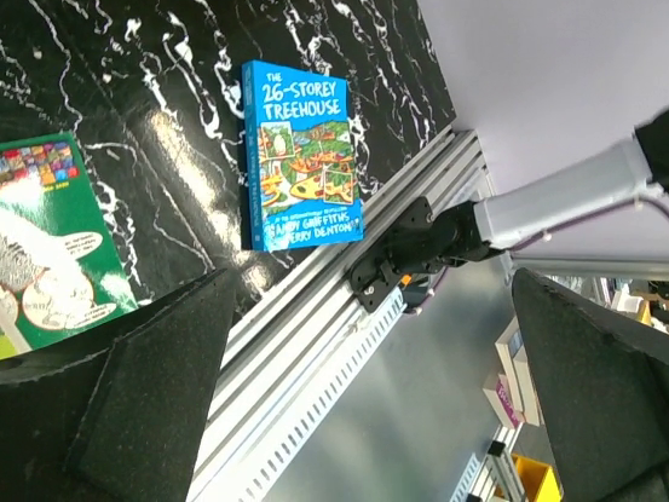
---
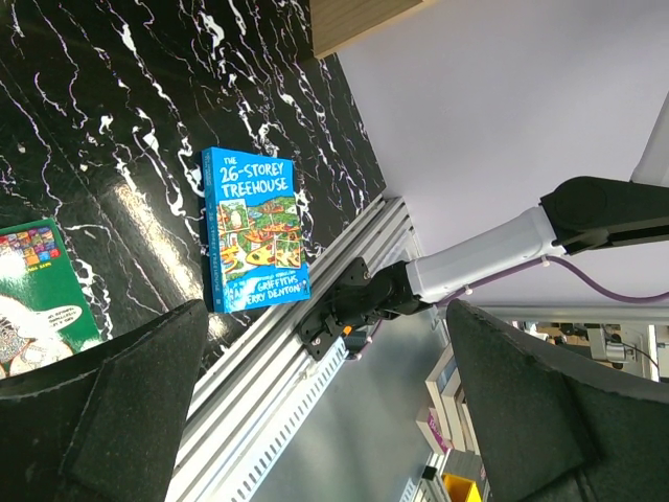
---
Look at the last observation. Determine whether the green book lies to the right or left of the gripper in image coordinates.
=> Left.
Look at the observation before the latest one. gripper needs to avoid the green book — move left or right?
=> Right.
